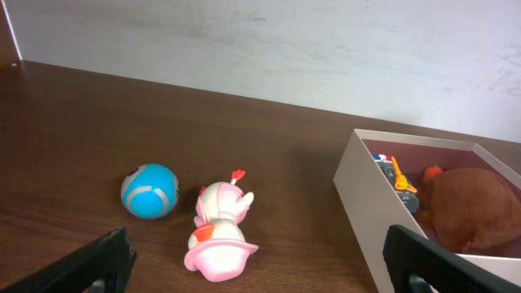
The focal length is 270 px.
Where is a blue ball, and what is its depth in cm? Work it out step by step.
Pixel: (151, 184)
Endpoints: (121, 191), (177, 191)
Span in pixels = 177 − 121 = 56 px
Real span ≈ 5.4 cm
Distance = focal length × real span / span in pixels = 270 × 5.4 / 56 = 26.0 cm
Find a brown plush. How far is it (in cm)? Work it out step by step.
Pixel: (469, 203)
Endpoints: (468, 168), (468, 250)
Span in pixels = 250 − 168 = 82 px
Real span ≈ 9.8 cm
Distance = focal length × real span / span in pixels = 270 × 9.8 / 82 = 32.3 cm
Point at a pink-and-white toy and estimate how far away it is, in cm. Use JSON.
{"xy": [220, 251], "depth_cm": 22.7}
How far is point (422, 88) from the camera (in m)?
0.596
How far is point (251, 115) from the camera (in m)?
0.546
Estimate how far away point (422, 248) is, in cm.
7.5
